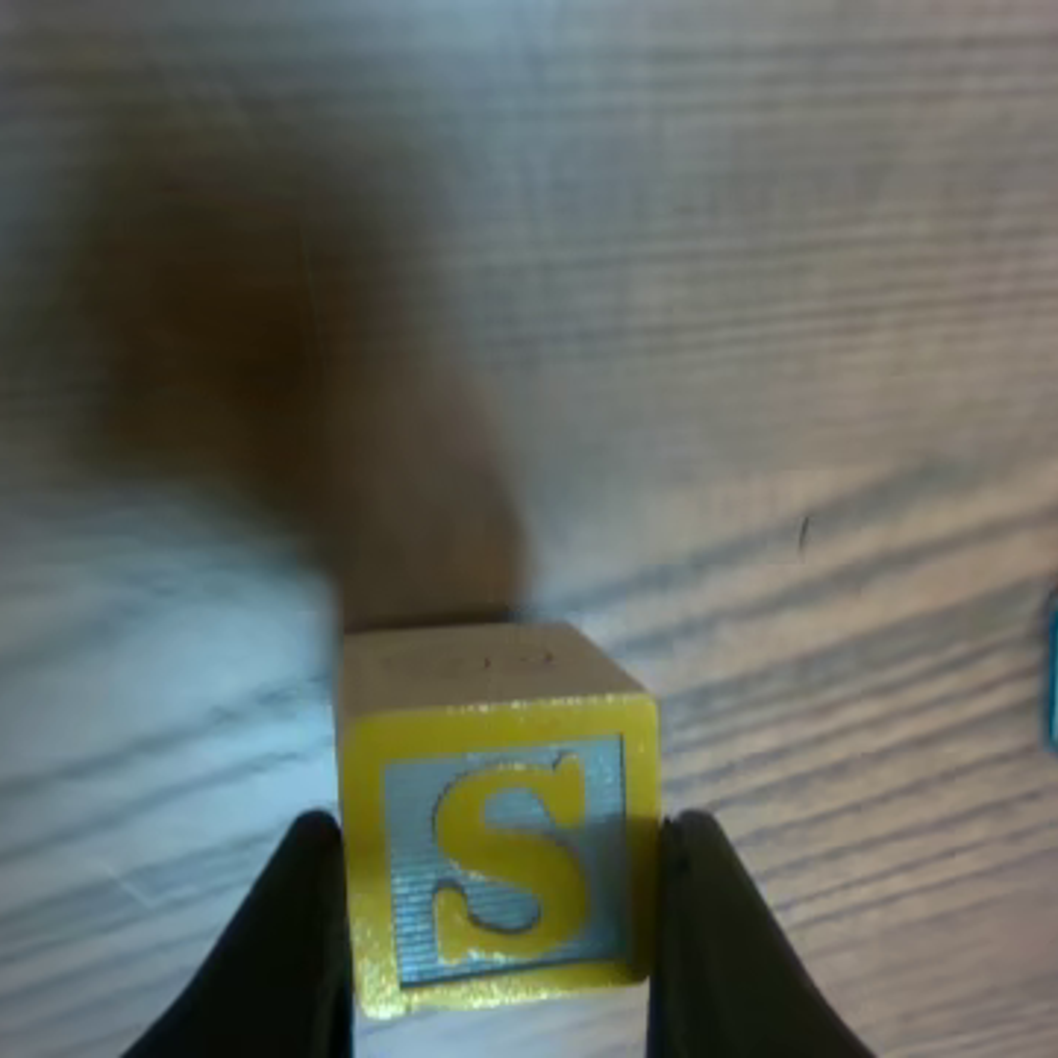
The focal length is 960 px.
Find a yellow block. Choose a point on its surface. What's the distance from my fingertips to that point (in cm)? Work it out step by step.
Where the fingertips would meet: at (478, 869), depth ~ 9.5 cm
Yellow block: at (495, 721), depth ~ 8.7 cm
Ahead = object depth - fingertip depth = 8.7 - 9.5 = -0.8 cm
Right of the fingertips ~ 0.2 cm
Down from the fingertips ~ -1.6 cm
Straight-line distance = sqrt(ahead**2 + right**2 + down**2) = sqrt((-0.8)**2 + 0.2**2 + (-1.6)**2) = 1.8 cm
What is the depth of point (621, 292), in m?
0.115
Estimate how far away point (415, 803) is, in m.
0.087
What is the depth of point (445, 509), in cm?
12.1
